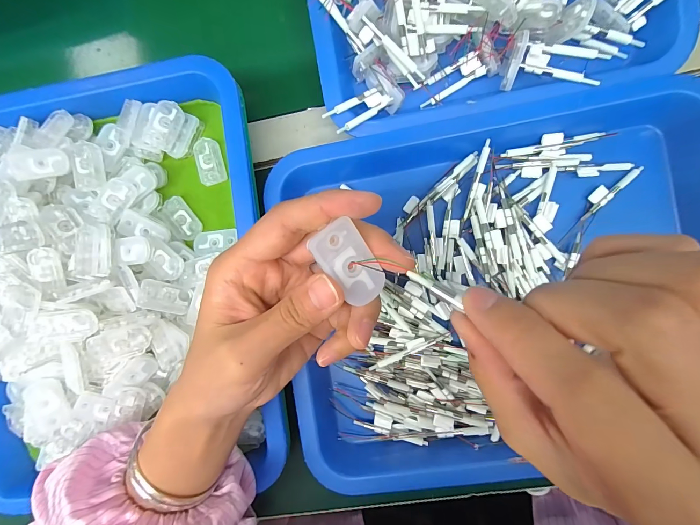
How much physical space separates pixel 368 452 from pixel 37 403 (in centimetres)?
24.5

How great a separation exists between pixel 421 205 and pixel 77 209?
10.59 inches

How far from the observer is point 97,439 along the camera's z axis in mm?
215

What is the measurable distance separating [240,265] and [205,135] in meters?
0.185

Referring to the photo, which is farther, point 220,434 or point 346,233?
point 220,434

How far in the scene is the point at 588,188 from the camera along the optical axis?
0.260 metres

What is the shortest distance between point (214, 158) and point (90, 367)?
0.596ft

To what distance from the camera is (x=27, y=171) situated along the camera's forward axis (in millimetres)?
253

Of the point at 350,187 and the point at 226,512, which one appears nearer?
the point at 226,512

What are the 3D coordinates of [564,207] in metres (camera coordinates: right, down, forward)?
(0.166, -0.042, 0.258)

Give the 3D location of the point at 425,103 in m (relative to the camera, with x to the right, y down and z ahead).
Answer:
(0.062, -0.130, 0.273)

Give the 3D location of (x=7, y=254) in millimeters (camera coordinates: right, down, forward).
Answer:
(-255, -6, 249)

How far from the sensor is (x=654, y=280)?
0.085m

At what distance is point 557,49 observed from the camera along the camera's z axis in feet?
0.751

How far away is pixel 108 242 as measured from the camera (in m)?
0.247

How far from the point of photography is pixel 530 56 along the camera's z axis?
23.5 centimetres

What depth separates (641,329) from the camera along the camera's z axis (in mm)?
78

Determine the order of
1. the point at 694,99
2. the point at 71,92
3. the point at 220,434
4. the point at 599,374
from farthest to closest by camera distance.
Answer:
1. the point at 71,92
2. the point at 694,99
3. the point at 220,434
4. the point at 599,374

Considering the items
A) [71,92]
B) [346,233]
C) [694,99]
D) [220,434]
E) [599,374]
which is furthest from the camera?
[71,92]

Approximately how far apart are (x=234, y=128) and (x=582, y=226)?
0.276 metres

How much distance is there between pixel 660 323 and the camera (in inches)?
3.00

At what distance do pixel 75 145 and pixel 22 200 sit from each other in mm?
55

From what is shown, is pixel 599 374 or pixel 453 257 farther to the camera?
pixel 453 257
